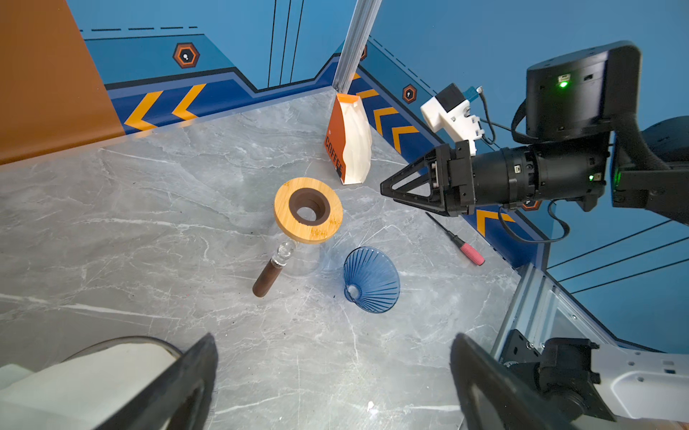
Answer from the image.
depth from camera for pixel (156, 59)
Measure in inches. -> 16.6
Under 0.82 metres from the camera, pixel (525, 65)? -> Yes
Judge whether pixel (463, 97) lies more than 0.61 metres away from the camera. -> No
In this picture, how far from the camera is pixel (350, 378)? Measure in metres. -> 0.358
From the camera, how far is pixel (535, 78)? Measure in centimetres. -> 21.5
